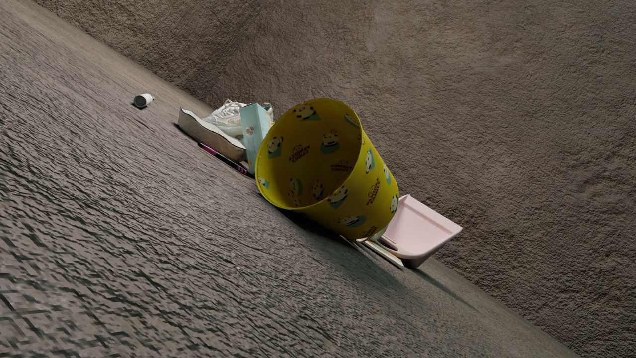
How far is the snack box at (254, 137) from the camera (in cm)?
110.6
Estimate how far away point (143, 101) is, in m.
1.045
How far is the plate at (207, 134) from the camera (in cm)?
113.0
